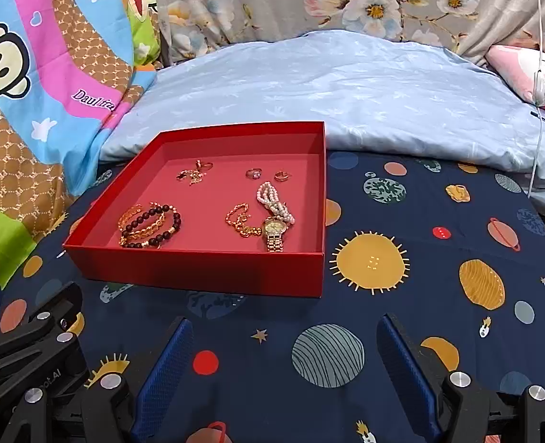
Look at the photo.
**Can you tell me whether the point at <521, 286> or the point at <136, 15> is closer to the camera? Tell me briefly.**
Looks like the point at <521, 286>.

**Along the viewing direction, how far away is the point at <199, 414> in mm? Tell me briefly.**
Roughly 162 millimeters.

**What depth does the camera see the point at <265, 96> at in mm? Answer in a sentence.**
It's 521 millimeters away.

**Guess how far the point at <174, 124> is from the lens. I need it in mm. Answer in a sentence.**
It's about 458 millimeters away.

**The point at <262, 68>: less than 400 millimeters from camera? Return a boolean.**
False

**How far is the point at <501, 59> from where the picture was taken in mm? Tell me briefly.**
Close to 680 millimeters.

